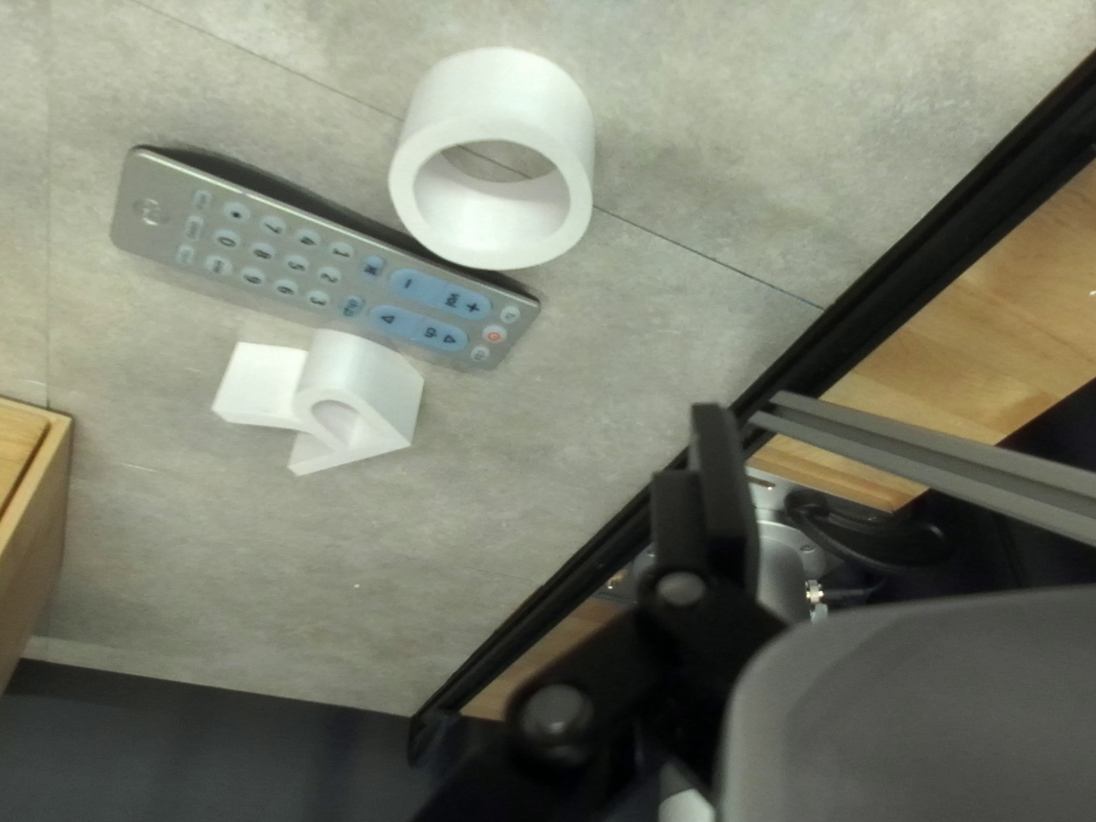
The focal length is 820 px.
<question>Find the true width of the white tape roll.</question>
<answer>Something like 62 millimeters.</answer>
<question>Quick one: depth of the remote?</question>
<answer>It's roughly 289 millimeters from the lens.</answer>
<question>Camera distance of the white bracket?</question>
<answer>The depth is 345 millimeters.</answer>
